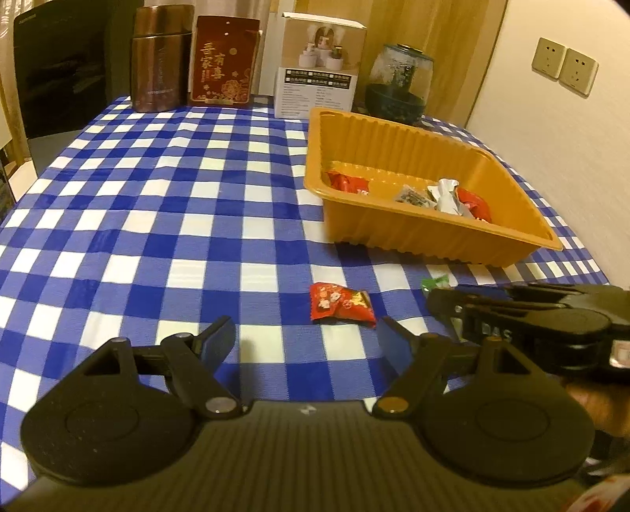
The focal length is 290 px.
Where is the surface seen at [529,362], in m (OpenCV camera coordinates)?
(0.070, 0.035, 0.067)

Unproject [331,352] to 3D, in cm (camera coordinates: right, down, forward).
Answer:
(1.6, 6.7, 18.1)

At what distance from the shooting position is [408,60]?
0.427m

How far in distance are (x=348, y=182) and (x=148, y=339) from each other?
0.680 ft

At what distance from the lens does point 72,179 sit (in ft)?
0.838

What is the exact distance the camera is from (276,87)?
1.412 feet

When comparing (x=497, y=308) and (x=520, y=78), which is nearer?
(x=497, y=308)

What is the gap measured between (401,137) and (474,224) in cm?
19.3

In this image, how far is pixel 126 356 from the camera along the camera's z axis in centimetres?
7.5

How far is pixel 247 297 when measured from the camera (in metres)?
0.201

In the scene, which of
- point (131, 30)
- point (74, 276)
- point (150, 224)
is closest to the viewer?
point (74, 276)

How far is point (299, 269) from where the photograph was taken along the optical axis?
229 mm

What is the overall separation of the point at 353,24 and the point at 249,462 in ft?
1.713

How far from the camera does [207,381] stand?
0.226 feet

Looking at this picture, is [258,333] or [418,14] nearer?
[258,333]

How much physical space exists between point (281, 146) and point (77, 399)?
14.81 inches

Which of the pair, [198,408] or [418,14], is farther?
[418,14]

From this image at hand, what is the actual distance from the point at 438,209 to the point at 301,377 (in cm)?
24.2

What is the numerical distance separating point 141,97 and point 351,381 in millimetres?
508

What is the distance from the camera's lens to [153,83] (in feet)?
1.248

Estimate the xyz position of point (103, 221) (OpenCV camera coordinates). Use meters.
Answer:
(-0.186, -0.025, 0.222)

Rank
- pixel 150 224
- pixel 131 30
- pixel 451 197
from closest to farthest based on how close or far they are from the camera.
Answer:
pixel 150 224
pixel 451 197
pixel 131 30

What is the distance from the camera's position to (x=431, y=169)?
37.1 centimetres
